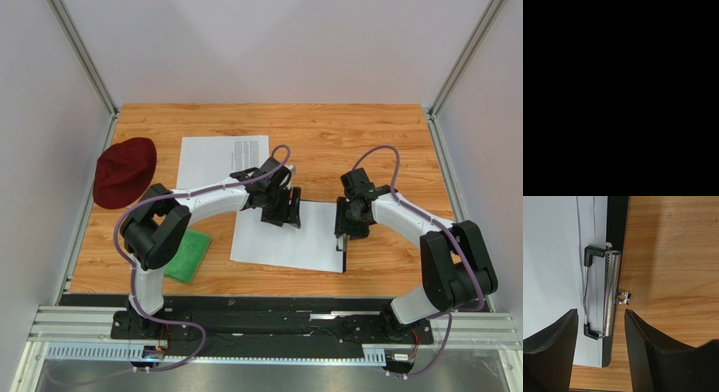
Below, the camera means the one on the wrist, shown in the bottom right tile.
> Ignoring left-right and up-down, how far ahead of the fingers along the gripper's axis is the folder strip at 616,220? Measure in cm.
Around 3.7 cm forward.
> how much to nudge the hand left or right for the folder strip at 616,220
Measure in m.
0.012 m right to line up with the folder strip at 616,220.
